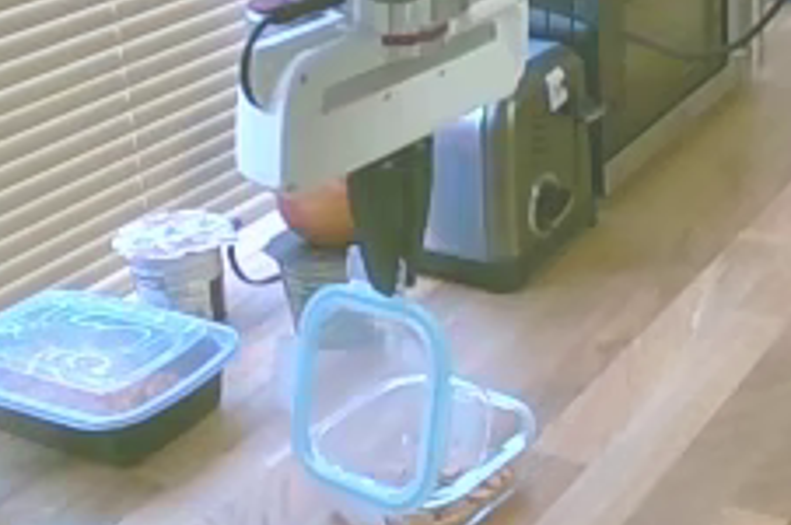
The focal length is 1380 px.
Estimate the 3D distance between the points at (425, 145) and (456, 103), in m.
0.03
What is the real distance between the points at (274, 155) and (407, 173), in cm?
11.2
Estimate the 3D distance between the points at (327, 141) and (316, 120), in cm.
1.5
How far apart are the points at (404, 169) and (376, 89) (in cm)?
6.6
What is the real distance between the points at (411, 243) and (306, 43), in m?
0.16
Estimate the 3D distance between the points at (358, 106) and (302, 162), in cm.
4.4
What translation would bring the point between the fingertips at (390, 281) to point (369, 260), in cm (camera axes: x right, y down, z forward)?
-1.1, -1.2, -1.3
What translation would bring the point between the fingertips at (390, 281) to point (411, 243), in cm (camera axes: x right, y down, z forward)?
1.4, -2.2, -1.7
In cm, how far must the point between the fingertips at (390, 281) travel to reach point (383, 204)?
6.6
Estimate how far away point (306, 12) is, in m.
0.68
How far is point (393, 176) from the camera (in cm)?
76.6
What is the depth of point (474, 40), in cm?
77.3
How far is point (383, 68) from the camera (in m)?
0.72
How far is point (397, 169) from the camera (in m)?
0.77
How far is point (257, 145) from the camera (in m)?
0.68
